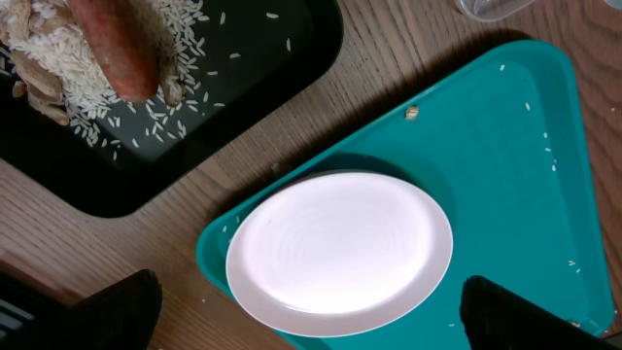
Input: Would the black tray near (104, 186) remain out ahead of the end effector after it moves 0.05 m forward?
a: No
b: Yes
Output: b
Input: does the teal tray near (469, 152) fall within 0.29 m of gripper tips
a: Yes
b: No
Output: a
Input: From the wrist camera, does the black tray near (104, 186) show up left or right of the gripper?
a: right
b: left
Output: b
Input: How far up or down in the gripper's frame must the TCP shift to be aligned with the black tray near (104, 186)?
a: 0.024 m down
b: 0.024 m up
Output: a
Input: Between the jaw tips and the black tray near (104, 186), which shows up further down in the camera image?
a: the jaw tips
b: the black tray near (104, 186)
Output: a
